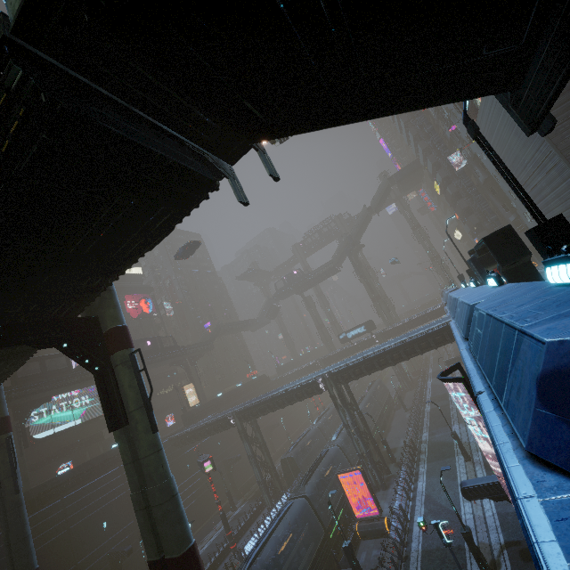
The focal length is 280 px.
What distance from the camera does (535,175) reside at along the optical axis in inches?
905

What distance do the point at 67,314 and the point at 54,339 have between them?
1.04m

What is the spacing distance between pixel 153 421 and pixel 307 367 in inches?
2117

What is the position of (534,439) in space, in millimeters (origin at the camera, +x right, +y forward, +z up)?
(2000, 2281, -1237)

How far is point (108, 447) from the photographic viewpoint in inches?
1708

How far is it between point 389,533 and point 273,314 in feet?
181

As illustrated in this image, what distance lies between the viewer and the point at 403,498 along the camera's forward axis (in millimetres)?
24109

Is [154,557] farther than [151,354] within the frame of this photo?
No

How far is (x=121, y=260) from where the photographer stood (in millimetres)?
9758

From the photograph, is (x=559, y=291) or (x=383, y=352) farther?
(x=383, y=352)

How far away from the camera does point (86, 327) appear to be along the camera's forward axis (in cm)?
1225

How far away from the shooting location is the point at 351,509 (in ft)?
75.2

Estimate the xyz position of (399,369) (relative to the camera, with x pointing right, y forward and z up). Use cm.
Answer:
(2187, 5447, -1609)

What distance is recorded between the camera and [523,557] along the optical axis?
15531mm

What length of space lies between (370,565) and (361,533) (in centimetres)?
263

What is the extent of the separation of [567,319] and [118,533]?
145ft

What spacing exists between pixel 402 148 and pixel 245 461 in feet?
279

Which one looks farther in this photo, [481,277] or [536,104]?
[481,277]

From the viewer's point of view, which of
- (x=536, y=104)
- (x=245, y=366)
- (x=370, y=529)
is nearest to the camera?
(x=536, y=104)

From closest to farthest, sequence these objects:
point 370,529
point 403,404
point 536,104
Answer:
point 536,104
point 370,529
point 403,404

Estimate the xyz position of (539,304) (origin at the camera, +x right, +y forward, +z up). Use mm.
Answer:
(3321, 3723, -250)

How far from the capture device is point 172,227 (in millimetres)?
9266

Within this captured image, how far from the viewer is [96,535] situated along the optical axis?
29797 millimetres
